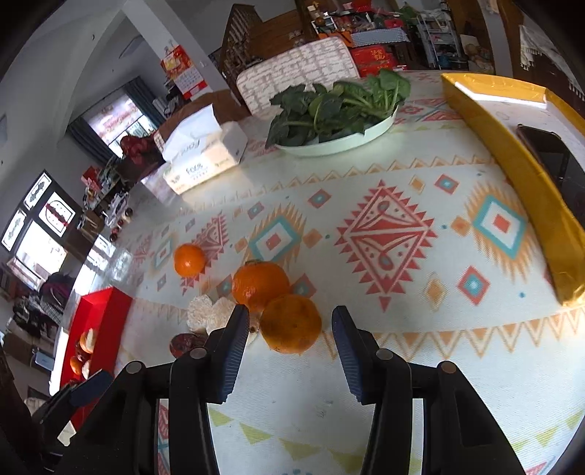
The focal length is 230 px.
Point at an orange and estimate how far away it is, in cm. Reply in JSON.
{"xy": [289, 320], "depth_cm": 11.0}
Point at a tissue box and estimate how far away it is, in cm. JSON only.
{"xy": [222, 152], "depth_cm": 29.8}
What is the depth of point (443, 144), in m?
0.165
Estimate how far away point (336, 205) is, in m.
0.181
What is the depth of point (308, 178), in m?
0.220
